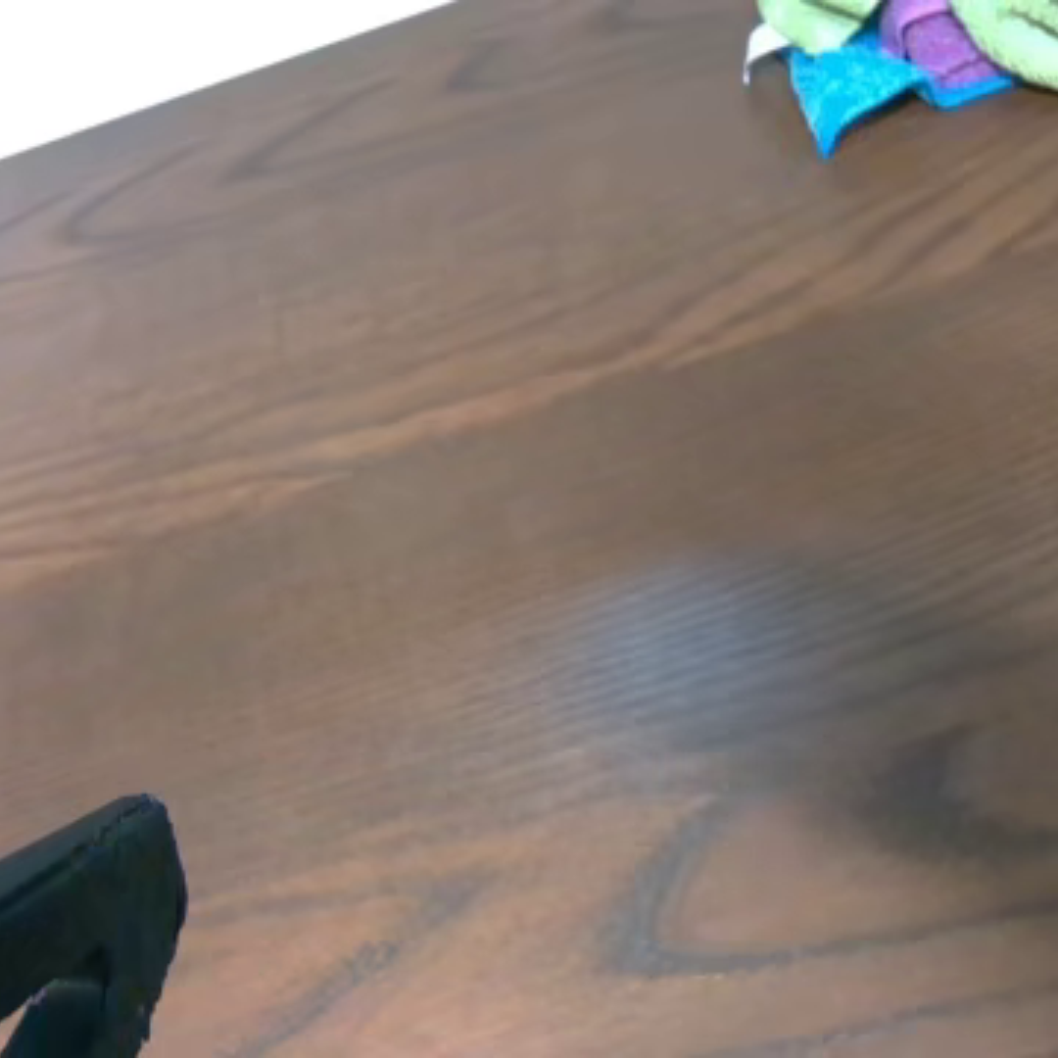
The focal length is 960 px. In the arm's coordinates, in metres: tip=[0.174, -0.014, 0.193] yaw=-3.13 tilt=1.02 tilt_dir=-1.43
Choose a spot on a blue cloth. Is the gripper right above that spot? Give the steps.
Blue cloth: at (853, 77)
Where the gripper would land: (786, 1048)
Gap right in the image ≈ 0.068 m
Gap up in the image ≈ 0.396 m
Image right, in the arm's axes = (cos(yaw), sin(yaw)) = (cos(-3.13), sin(-3.13)) = (-1.000, -0.012)
Image up, in the arm's axes = (-sin(yaw), cos(yaw)) = (0.012, -1.000)
Move = gap right × image right + gap up × image up = 0.068 × (-1.000, -0.012) + 0.396 × (0.012, -1.000) = (-0.063, -0.397) m
Target = tip + move = (0.174, -0.014) + (-0.063, -0.397) = (0.111, -0.411) m
Length of the move = √((-0.063)² + (-0.397)²) = 0.402 m
Lined up (within 0.02 m)? 0.402 ≥ 0.02, so no
